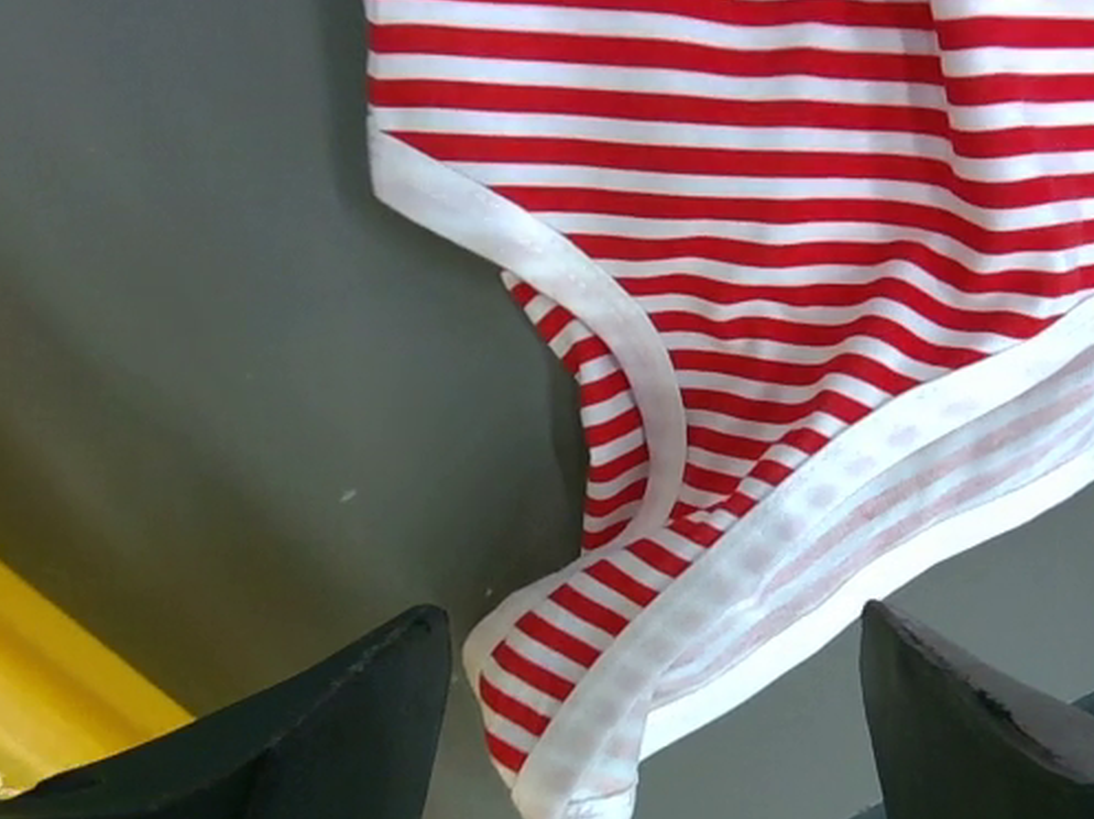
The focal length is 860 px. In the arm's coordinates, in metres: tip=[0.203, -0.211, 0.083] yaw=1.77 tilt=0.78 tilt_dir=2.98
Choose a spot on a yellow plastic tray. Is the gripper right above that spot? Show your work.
Yellow plastic tray: pixel (34, 701)
Going straight down, the gripper lands at: (592, 576)
Gap right in the image ≈ -0.096 m
Gap up in the image ≈ -0.005 m
Image right, in the arm's axes = (cos(yaw), sin(yaw)) = (cos(1.77), sin(1.77)) = (-0.198, 0.980)
Image up, in the arm's axes = (-sin(yaw), cos(yaw)) = (-0.980, -0.198)
Move = gap right × image right + gap up × image up = -0.096 × (-0.198, 0.980) + (-0.005) × (-0.980, -0.198) = (0.024, -0.093) m
New position = tip + move = (0.203, -0.211) + (0.024, -0.093) = (0.227, -0.304) m
Distance to move = √(0.024² + (-0.093)²) = 0.096 m
Lined up (within 0.02 m)? 0.096 ≥ 0.02, so no
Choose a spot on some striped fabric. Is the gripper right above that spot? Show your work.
Striped fabric: pixel (866, 254)
Going straight down, the gripper lands at: (592, 576)
Gap right in the image ≈ 0.055 m
Gap up in the image ≈ 0.067 m
Image right, in the arm's axes = (cos(yaw), sin(yaw)) = (cos(1.77), sin(1.77)) = (-0.198, 0.980)
Image up, in the arm's axes = (-sin(yaw), cos(yaw)) = (-0.980, -0.198)
Move = gap right × image right + gap up × image up = 0.055 × (-0.198, 0.980) + 0.067 × (-0.980, -0.198) = (-0.077, 0.041) m
New position = tip + move = (0.203, -0.211) + (-0.077, 0.041) = (0.126, -0.170) m
Distance to move = √((-0.077)² + 0.041²) = 0.087 m
Lined up (within 0.02 m)? 0.087 ≥ 0.02, so no
